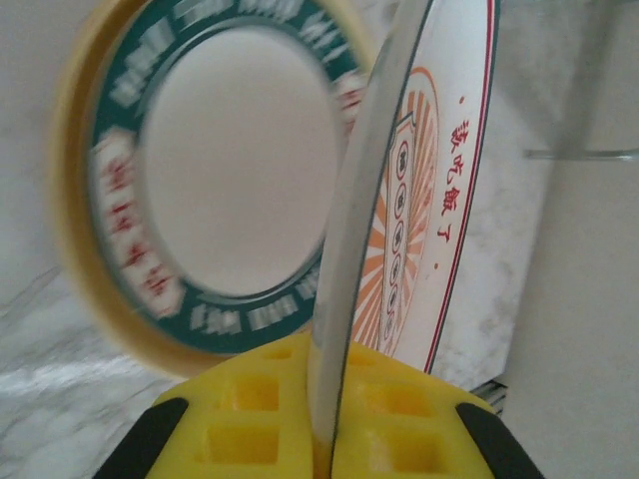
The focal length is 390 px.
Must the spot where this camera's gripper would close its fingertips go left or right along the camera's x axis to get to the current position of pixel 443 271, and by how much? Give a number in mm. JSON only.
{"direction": "right", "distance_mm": 61}

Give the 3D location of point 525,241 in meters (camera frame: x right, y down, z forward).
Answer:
(0.341, 0.007, 0.638)

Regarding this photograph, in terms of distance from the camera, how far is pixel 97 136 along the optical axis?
5.19 inches

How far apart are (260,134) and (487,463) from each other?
19.7 centimetres

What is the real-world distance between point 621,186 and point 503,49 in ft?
1.253

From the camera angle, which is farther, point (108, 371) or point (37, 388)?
point (108, 371)

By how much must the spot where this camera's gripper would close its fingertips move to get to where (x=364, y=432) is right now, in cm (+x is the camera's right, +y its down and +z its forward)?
(0.6, -0.1, -3.8)

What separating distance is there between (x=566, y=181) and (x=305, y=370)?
0.776 meters

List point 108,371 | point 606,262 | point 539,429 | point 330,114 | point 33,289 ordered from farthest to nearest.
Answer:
point 539,429
point 606,262
point 330,114
point 108,371
point 33,289

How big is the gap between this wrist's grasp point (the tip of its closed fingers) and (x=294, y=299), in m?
0.136

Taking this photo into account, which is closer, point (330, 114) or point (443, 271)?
point (443, 271)

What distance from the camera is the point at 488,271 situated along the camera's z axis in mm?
534

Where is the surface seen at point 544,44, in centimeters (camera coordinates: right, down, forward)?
(31.0, -26.5, 52.9)

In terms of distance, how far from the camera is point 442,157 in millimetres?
170

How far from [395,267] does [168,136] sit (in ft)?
0.392

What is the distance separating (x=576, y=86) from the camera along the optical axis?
0.676 m

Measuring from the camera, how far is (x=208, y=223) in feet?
0.670

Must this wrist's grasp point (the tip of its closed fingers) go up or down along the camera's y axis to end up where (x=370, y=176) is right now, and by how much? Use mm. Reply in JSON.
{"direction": "up", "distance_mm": 38}

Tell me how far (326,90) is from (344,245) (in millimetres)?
198

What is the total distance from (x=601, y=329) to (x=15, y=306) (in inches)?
30.76

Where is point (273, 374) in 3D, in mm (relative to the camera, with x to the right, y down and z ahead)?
(-8, 26, 73)

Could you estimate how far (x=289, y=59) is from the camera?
0.718 ft

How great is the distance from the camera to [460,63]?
0.147 m

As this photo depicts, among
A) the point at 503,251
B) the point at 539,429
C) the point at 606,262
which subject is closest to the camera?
the point at 503,251

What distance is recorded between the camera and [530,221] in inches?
25.01

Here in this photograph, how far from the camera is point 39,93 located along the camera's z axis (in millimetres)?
144

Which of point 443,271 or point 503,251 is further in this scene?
point 503,251
